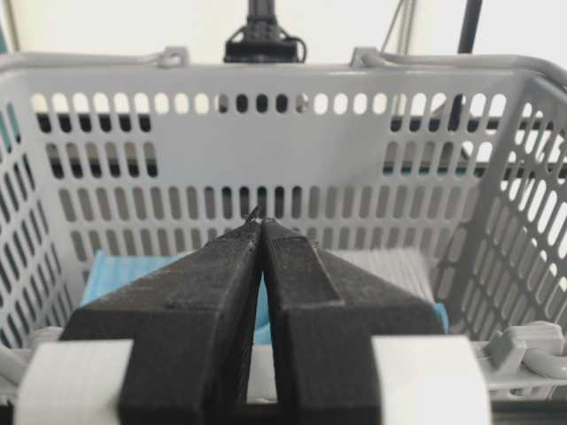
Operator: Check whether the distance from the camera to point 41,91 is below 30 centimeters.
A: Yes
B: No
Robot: B
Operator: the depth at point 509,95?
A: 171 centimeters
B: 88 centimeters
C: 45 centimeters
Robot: C
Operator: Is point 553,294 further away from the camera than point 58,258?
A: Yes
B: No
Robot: B
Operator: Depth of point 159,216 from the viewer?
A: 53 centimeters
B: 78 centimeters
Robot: A
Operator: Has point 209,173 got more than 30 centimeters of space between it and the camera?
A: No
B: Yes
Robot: B
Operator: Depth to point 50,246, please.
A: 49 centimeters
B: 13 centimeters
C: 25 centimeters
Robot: A
